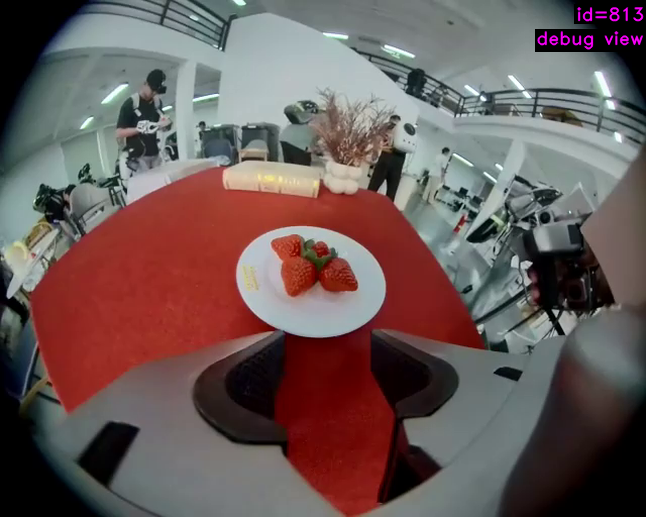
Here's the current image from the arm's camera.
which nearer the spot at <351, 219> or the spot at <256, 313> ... the spot at <256, 313>
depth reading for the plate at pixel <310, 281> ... 12.6 centimeters
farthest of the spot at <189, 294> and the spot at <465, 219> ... the spot at <465, 219>
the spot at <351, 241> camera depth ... 20.3 centimeters
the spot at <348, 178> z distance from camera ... 38.1 centimeters
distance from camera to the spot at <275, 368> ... 7.1 centimeters
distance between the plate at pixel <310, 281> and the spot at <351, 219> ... 19.5 centimeters
